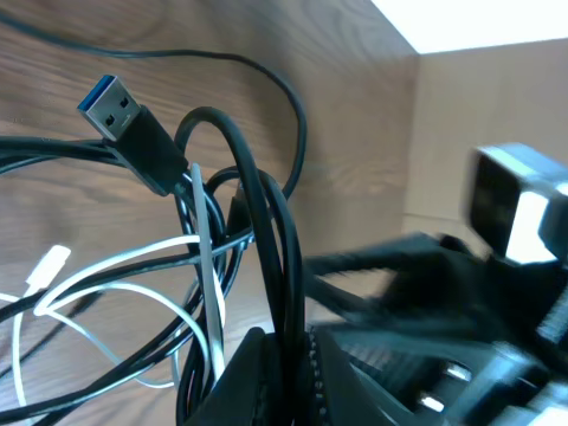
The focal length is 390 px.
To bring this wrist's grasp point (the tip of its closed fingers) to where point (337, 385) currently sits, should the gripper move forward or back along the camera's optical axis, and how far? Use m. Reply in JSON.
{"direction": "back", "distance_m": 0.030}

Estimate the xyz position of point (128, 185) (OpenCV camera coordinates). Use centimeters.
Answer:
(-13.1, -2.3, 32.5)

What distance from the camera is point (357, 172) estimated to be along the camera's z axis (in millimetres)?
729

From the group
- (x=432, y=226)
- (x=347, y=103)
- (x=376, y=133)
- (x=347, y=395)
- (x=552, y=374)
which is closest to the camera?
(x=347, y=395)

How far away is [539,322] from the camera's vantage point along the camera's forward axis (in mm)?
161

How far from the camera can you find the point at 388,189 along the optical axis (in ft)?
2.91

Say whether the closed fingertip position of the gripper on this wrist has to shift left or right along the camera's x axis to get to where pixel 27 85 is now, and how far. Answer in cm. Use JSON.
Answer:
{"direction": "left", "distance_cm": 16.9}

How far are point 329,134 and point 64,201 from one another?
424 mm

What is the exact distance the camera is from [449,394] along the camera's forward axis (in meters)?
0.15

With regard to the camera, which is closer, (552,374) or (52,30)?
(552,374)

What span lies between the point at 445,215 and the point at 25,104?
911 mm

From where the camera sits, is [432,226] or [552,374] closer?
[552,374]

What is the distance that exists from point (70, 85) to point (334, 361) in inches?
11.27

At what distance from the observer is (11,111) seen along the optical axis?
0.25m

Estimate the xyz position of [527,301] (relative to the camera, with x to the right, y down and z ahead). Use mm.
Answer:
(107, 39, 166)

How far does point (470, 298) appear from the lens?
0.547ft

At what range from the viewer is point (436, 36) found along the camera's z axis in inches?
33.51

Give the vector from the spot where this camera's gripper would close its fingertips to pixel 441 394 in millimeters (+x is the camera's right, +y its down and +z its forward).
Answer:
(64, 41, 60)

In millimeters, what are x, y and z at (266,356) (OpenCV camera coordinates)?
(-4, 30, 81)

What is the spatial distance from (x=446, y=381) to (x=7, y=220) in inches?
10.78

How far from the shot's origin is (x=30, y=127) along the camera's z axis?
10.15 inches

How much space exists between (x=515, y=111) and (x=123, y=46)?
862mm

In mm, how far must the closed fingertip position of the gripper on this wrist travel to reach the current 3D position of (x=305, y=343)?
10

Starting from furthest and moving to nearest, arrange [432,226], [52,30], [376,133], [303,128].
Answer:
[432,226]
[376,133]
[303,128]
[52,30]

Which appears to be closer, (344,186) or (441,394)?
(441,394)

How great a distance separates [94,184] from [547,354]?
12.00 inches

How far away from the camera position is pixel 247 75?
0.44m
